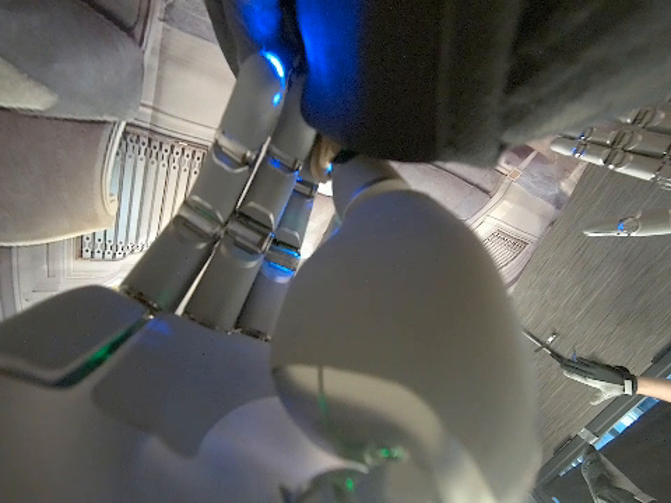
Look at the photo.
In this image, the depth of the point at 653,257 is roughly 163.4 centimetres.
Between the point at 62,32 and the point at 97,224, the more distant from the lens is the point at 97,224.
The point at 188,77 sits 35.0 centimetres from the camera.
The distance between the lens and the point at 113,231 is 39.1 centimetres.
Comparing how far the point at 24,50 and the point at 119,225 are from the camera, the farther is the point at 119,225.
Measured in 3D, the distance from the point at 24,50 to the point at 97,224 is 18.3 centimetres.
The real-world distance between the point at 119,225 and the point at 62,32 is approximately 20.4 centimetres.
